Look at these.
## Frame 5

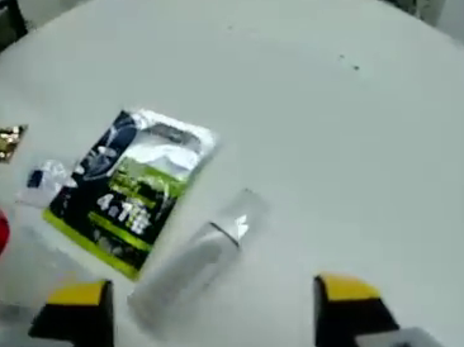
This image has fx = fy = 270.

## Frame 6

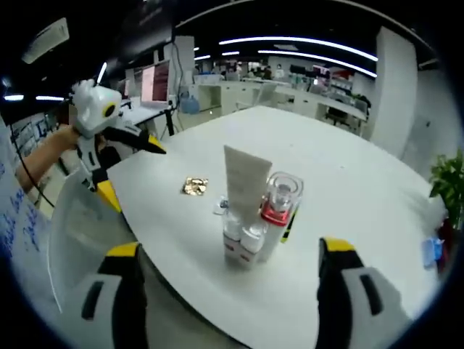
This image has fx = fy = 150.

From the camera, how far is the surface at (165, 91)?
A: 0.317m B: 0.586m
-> B
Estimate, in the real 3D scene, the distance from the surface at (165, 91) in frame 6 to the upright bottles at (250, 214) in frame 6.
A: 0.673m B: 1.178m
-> A
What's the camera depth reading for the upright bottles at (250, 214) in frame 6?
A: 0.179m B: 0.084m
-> A
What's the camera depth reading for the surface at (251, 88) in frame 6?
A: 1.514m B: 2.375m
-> B
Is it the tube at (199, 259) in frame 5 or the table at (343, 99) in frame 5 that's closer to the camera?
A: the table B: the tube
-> B
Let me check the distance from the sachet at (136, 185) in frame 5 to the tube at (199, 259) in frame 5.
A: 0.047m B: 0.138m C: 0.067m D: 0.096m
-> D
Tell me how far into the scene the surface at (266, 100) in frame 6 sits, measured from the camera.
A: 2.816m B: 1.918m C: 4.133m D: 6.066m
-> B
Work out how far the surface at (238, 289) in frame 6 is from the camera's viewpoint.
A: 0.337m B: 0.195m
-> B
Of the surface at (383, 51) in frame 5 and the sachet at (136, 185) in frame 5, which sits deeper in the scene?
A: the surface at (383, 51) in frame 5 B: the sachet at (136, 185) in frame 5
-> A
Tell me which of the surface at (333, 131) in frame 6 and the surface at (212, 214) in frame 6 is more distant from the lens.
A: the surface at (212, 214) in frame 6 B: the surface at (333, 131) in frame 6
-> B
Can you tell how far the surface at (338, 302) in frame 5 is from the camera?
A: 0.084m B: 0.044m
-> A
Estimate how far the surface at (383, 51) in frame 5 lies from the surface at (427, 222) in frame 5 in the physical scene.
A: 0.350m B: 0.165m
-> A
